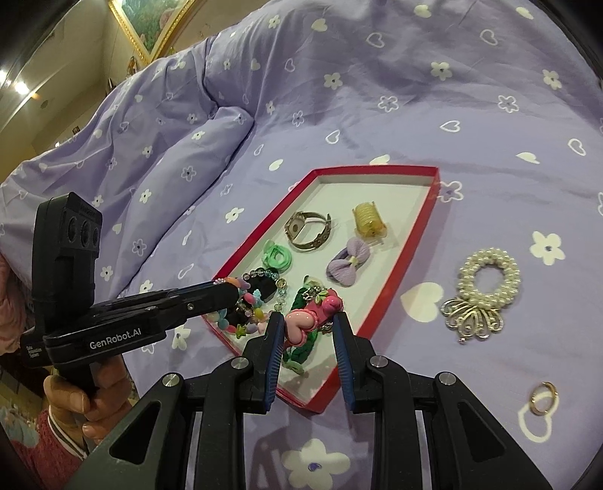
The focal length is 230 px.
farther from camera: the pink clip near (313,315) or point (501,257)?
Point (501,257).
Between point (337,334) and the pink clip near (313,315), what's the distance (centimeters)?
2.3 centimeters.
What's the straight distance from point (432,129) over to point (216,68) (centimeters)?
73.0 centimeters.
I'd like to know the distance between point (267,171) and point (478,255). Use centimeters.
45.5 centimeters.
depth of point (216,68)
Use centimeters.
55.6 centimeters.
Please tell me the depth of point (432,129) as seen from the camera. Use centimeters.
30.1 centimeters.
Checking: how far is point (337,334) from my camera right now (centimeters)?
10.7 centimeters.
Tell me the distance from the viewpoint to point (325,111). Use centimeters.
45.3 centimeters.
